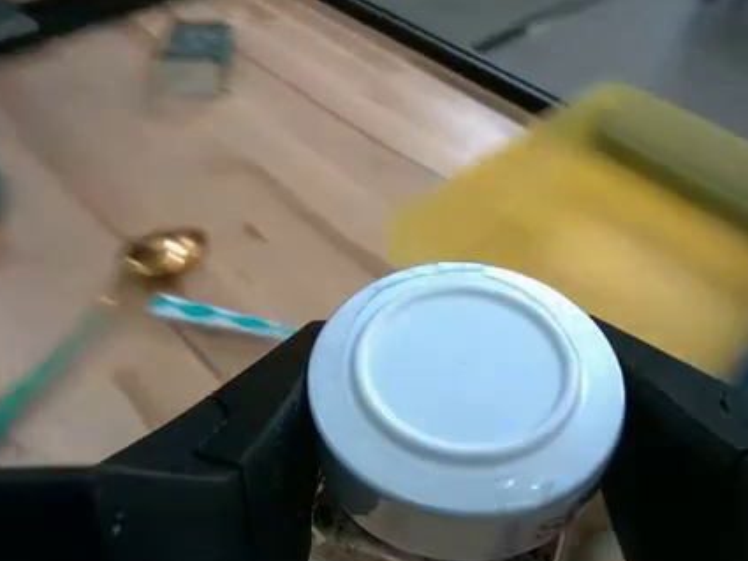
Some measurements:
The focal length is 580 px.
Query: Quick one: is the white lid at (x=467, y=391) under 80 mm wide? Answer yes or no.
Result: yes
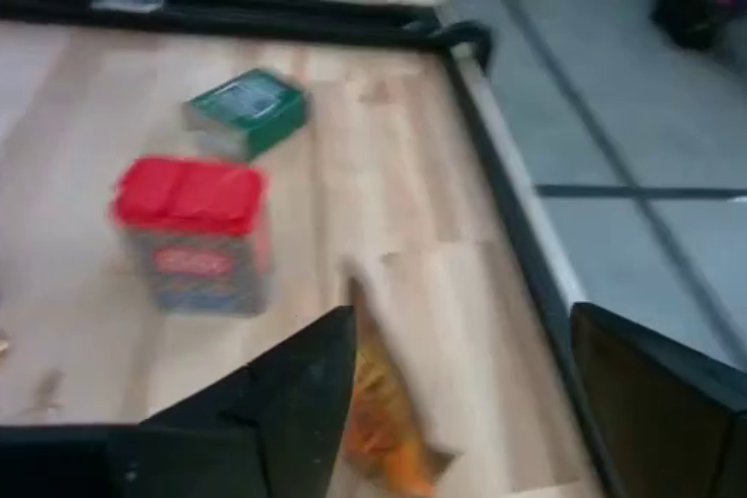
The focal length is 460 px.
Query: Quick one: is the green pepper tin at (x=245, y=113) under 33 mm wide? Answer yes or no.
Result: no
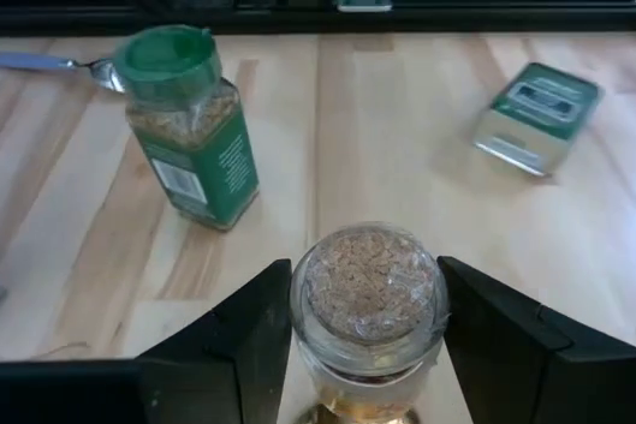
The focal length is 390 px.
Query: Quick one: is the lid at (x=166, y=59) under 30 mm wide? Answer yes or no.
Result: no
